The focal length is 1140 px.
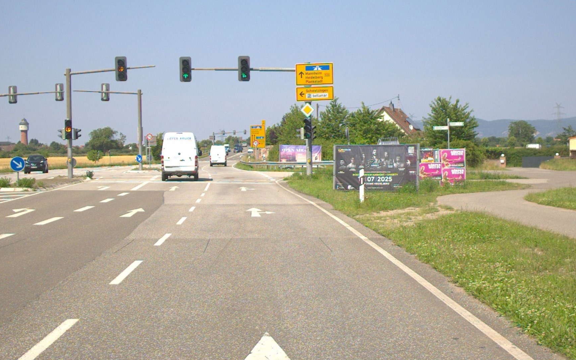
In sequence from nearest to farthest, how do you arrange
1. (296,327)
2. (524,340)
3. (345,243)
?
(524,340) → (296,327) → (345,243)

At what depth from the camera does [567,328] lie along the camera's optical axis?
927cm

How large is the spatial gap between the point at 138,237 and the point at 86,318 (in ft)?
34.4

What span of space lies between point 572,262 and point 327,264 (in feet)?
11.0

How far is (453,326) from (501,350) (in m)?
1.26

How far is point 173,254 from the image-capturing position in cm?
1774

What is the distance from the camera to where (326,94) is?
63061 millimetres

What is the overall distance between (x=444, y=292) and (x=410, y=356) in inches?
163

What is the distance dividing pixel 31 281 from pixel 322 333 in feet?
17.3

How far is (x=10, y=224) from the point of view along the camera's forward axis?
25.3 metres

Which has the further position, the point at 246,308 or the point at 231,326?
the point at 246,308

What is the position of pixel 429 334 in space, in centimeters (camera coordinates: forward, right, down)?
(966, 120, 129)

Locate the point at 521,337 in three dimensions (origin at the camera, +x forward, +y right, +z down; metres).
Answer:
(9.55, 1.95, 1.31)

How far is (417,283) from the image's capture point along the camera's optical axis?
44.3ft

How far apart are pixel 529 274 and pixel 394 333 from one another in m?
4.76

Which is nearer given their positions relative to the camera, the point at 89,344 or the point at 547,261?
the point at 89,344

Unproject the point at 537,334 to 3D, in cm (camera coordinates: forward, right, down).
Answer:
(943, 206, 126)

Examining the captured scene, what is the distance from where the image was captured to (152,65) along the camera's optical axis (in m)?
65.3

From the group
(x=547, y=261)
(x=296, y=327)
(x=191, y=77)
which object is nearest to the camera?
(x=296, y=327)

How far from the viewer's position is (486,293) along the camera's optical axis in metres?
12.1

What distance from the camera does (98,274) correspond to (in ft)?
48.2

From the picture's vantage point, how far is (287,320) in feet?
34.5

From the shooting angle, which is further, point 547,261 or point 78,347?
point 547,261
